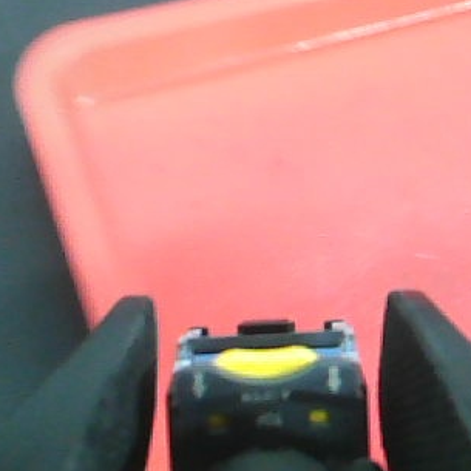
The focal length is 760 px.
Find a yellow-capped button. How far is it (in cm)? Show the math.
Pixel: (241, 362)
Edges: (217, 364), (314, 361)
Apparent size = sqrt((314 - 217)^2 + (364 - 361)^2) = 97 px
Real size ≈ 1.4 cm
Depth = focal length * real size / apparent size = 760 * 1.4 / 97 = 11.0 cm
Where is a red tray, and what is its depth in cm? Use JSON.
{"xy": [448, 122], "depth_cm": 43.1}
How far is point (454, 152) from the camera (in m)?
0.422
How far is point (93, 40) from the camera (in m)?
0.383
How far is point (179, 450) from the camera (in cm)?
10.2
